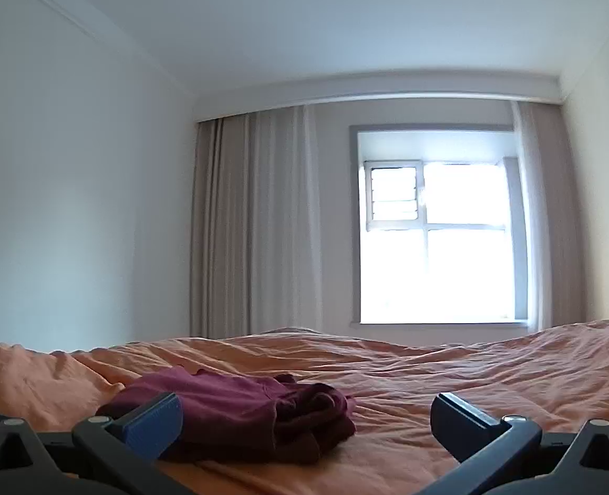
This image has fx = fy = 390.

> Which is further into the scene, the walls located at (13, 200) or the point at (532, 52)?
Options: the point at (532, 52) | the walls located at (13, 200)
the point at (532, 52)
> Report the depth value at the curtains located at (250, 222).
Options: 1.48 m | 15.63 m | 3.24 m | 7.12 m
3.24 m
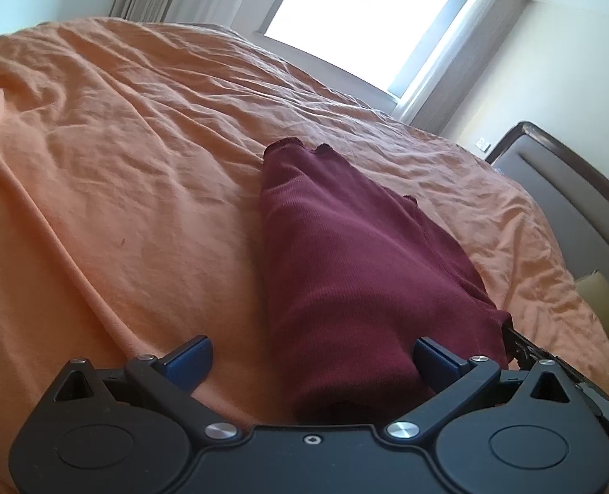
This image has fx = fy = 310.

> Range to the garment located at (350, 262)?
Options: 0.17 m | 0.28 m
0.17 m
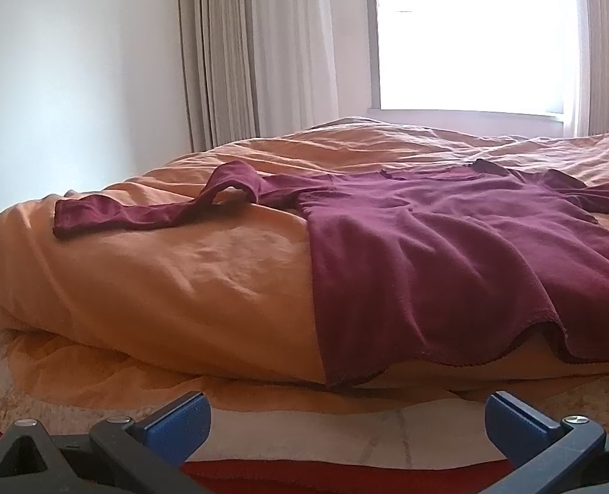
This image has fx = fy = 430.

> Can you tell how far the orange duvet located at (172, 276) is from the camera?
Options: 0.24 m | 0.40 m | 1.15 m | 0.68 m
0.40 m
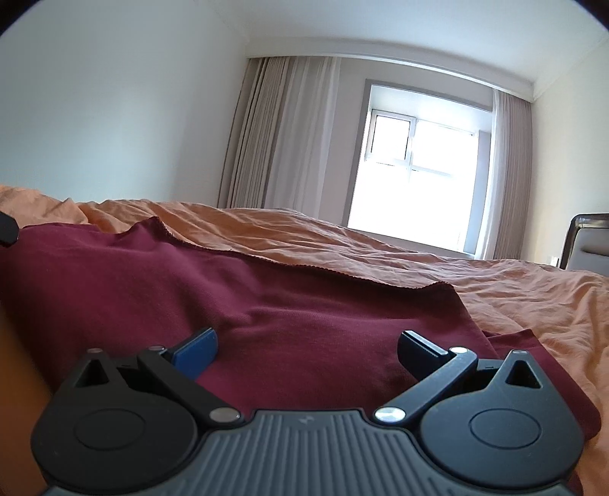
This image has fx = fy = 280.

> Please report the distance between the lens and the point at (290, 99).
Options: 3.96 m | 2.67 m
2.67 m
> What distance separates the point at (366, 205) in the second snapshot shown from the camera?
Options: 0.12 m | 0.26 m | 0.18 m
0.26 m
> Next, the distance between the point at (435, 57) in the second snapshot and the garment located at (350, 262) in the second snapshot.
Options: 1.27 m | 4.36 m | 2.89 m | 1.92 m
2.89 m
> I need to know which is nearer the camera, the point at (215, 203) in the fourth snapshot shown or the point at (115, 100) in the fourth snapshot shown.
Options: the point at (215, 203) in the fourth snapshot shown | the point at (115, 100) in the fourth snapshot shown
the point at (115, 100) in the fourth snapshot shown
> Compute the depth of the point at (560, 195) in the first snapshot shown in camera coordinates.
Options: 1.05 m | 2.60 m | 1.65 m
2.60 m
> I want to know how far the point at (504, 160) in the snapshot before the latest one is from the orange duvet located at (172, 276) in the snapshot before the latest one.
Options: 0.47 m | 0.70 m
0.70 m
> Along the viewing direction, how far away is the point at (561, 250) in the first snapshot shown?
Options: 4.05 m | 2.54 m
2.54 m
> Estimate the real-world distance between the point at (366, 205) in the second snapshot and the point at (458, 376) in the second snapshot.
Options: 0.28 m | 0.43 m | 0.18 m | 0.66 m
0.18 m
